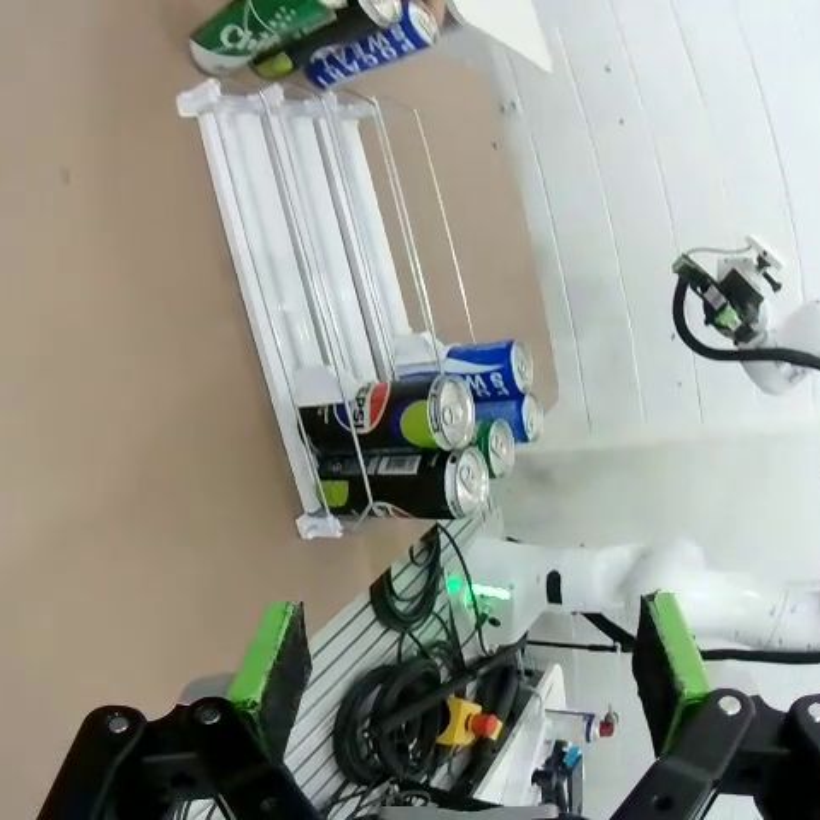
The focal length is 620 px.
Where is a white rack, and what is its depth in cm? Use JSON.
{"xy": [315, 263], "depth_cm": 53.5}
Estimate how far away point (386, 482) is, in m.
0.467
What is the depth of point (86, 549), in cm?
35.3
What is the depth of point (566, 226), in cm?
189.2
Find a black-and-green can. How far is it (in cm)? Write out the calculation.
Position in the image: (496, 445)
Edge pixels: (490, 420), (502, 475)
Size in the image = √((502 − 490)² + (475 − 420)²) = 56 px
Physical size ≈ 4.9 cm
Depth = focal length × physical size ÷ size in the image = 620 × 4.9 ÷ 56 = 54.2 cm
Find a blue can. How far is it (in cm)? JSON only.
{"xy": [383, 46], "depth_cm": 50.4}
